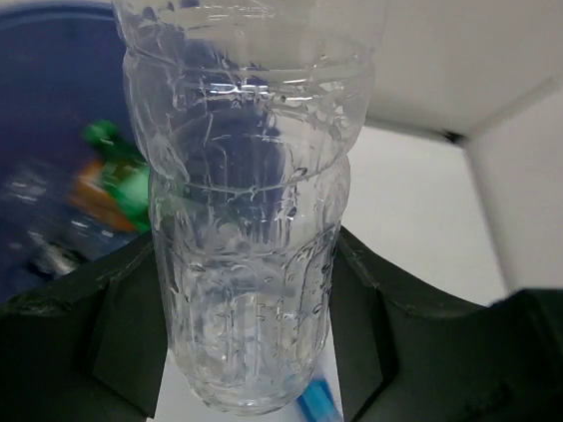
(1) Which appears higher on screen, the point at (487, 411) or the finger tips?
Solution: the finger tips
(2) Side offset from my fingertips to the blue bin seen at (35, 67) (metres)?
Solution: 0.175 to the left
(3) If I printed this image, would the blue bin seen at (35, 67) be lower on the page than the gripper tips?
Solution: no
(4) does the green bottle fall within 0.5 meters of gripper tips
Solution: yes
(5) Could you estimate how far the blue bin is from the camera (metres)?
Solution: 0.297
